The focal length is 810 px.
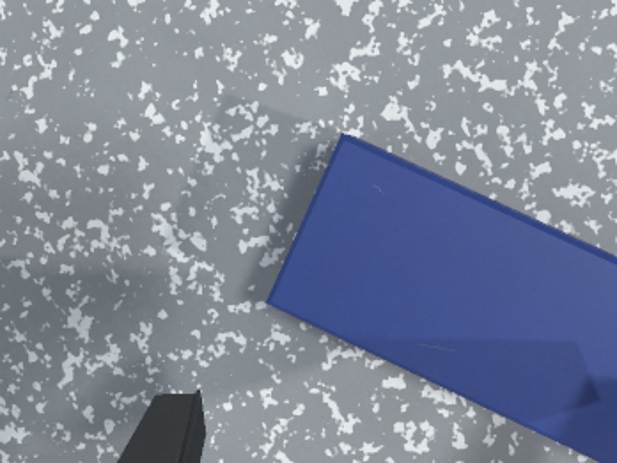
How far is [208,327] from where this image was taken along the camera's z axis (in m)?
0.184

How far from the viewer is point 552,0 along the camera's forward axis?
0.166 meters

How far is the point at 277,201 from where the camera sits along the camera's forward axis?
0.587 ft

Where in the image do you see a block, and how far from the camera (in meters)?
[541, 320], 0.147 meters

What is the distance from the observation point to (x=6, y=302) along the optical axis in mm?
192

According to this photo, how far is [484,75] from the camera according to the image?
16.9cm

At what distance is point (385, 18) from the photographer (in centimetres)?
17.2

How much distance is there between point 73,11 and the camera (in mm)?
183

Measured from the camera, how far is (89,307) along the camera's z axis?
188 millimetres
